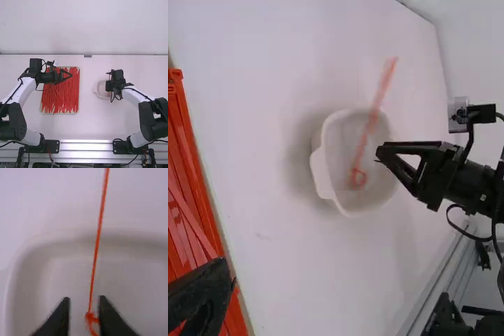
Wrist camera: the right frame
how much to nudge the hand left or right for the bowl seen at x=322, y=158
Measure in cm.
Just about 4.9 centimetres left.
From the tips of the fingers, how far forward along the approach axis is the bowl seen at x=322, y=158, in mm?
About 225 millimetres along the axis.
